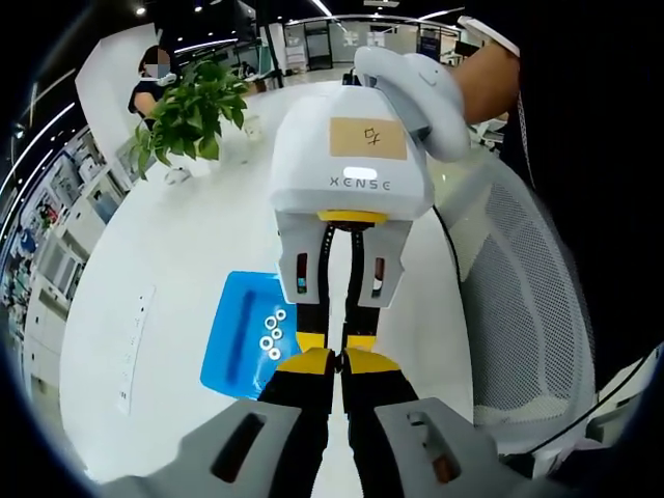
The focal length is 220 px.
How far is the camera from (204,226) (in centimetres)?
42.8

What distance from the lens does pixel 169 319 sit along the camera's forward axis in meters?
0.298

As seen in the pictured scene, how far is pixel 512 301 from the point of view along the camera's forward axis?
0.769ft

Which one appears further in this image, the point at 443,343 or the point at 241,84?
the point at 241,84

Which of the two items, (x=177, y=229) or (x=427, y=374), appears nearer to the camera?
(x=427, y=374)

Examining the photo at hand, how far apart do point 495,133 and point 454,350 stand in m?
2.077

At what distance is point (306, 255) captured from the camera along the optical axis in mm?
143

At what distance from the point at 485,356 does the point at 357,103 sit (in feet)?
1.162

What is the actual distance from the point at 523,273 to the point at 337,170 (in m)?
0.311

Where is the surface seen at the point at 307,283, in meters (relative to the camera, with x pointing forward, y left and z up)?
(0.146, 0.020, -0.023)

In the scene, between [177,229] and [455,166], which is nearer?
[177,229]

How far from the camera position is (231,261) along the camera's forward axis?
1.199ft

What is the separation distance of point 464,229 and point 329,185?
0.374m

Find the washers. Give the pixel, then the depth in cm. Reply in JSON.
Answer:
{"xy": [274, 334], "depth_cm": 28.0}

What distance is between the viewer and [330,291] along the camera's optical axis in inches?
12.53

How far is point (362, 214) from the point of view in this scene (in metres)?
0.078

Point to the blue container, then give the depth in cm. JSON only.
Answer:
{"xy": [223, 365], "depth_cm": 24.0}

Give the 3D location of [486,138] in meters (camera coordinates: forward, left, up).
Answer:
(1.437, -1.334, 0.990)

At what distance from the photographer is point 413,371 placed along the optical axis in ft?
0.775
